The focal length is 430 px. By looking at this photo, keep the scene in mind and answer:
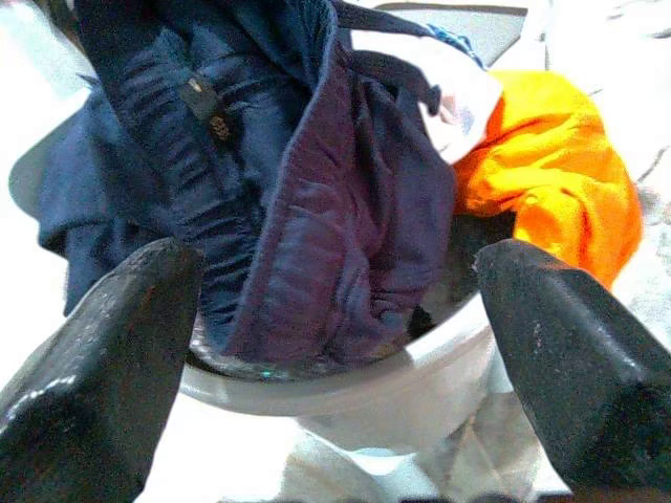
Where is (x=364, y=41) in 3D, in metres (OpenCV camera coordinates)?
(0.018, -0.125, 0.259)

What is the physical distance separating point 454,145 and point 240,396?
0.606 feet

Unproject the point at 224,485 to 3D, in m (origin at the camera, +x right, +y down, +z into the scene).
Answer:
(-0.197, 0.429, 0.764)

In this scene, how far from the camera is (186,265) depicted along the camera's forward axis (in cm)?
8.8

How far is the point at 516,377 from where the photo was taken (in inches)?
3.38

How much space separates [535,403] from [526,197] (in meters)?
0.169

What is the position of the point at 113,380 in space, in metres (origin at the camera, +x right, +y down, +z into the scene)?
(-0.032, 0.019, 0.062)

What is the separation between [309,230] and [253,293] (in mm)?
34

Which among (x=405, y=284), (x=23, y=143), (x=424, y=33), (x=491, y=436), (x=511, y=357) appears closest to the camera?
(x=511, y=357)

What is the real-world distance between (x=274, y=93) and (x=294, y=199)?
0.085m

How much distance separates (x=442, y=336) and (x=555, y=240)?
2.90 inches

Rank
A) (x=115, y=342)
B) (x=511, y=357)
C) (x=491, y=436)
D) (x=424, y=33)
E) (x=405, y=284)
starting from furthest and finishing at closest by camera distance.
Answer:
(x=491, y=436) → (x=424, y=33) → (x=405, y=284) → (x=511, y=357) → (x=115, y=342)

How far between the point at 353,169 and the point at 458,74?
0.330 ft

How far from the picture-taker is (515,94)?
26.3 cm

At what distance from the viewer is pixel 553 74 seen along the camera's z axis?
0.916ft

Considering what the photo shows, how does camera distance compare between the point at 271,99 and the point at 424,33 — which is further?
the point at 424,33

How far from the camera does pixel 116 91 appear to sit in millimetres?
213

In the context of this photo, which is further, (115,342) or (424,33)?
(424,33)

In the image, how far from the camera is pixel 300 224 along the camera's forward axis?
17.4cm

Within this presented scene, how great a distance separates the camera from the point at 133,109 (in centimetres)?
21.6

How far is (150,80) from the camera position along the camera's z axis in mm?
216

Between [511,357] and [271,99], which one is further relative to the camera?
[271,99]

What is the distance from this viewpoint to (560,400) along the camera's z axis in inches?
2.80
